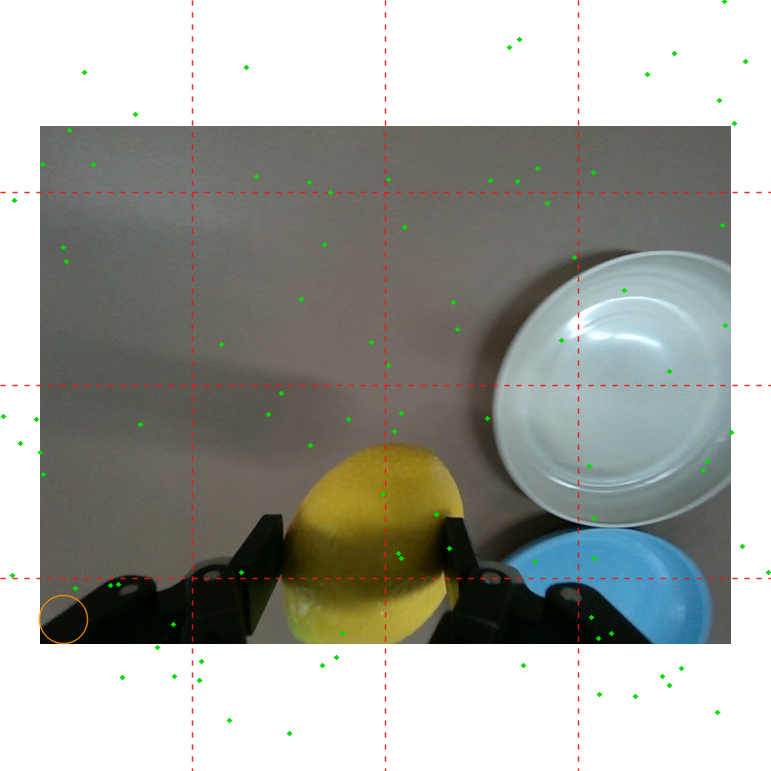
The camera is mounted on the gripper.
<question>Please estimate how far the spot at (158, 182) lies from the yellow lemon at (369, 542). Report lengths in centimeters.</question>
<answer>My estimate is 26.9 cm.</answer>
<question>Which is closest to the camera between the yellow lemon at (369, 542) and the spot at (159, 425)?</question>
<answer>The yellow lemon at (369, 542), by the look of it.</answer>
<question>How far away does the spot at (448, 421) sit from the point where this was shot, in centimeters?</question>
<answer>Roughly 31.9 cm from the viewpoint.</answer>
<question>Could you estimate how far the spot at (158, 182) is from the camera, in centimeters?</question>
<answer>The camera is 27.0 cm from the spot at (158, 182).</answer>
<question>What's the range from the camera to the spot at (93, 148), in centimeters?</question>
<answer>It's 26.3 cm away.</answer>
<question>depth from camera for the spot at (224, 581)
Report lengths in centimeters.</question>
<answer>It's about 11.0 cm away.</answer>
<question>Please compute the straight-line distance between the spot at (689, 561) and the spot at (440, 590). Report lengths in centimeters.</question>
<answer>Roughly 30.6 cm in a straight line.</answer>
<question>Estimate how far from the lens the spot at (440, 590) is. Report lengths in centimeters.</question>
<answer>Roughly 14.8 cm.</answer>
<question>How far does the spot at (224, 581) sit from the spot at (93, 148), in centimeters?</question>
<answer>I get 29.3 cm.</answer>
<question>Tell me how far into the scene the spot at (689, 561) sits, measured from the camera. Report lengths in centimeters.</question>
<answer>Roughly 33.9 cm from the viewpoint.</answer>
